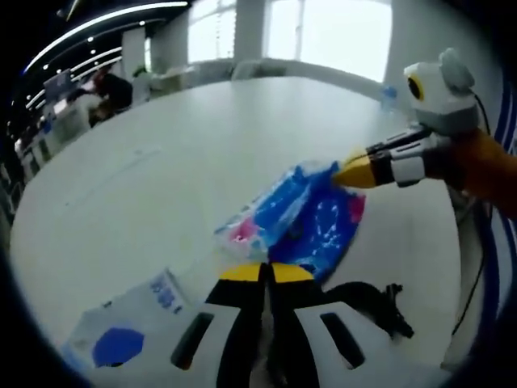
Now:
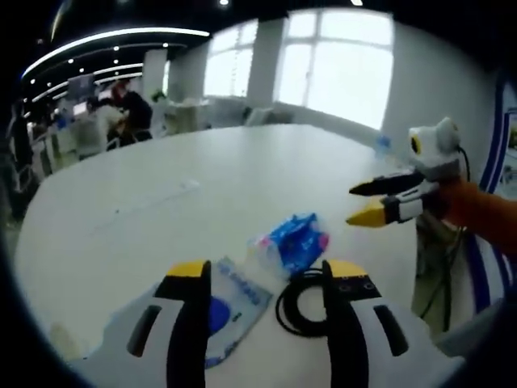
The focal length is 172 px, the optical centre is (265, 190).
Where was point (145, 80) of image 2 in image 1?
[125, 60]
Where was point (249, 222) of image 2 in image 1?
[219, 193]
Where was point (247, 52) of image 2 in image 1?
[230, 14]
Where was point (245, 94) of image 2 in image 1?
[231, 55]
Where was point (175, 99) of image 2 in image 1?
[158, 72]
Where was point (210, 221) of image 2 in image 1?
[160, 198]
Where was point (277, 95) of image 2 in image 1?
[266, 51]
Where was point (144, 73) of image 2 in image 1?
[123, 54]
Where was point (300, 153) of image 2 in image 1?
[297, 99]
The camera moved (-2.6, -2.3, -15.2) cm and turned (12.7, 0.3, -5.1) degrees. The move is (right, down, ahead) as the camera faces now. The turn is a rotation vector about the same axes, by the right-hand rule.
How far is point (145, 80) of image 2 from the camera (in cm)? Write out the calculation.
Same point in image 1: (125, 60)
Lens distortion: too large to triangulate
Depth by eye: about 328.6 cm
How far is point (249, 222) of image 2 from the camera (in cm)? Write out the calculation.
Same point in image 1: (219, 193)
Lens distortion: small
Without the rotation = (219, 193) rotated by (-12.7, -0.3, 5.1) degrees = (215, 228)
Disparity in x = 215 - 249 = -34 px
Pixels from centre = 215 - 265 = -50 px
Depth = (focal length * move right - pixels from centre * move ahead) / disparity = (172 * (-2.6) - (-50) * (-15.2)) / (-34) = (-447.2 - 760) / (-34) = -1207.2 / (-34) = 35.5 cm
